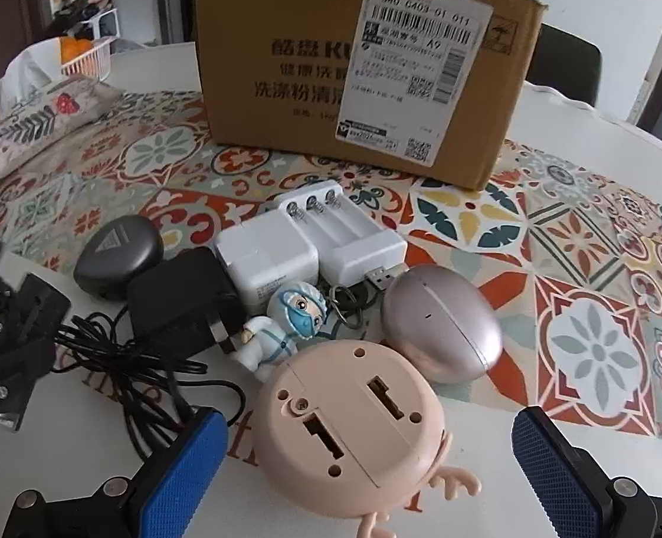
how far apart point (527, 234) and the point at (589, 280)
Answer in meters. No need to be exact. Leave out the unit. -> 0.06
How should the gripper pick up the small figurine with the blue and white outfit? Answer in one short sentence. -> Grip it gently around the body and lift it straight up, without knocking the objects packed around it.
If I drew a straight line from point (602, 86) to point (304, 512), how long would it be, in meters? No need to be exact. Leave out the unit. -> 1.64
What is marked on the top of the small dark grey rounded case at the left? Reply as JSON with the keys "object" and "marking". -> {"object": "dark grey rounded case", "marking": "triangular logo"}
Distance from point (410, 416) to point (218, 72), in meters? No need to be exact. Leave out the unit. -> 0.26
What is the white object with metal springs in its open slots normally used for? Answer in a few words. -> Charging or holding batteries
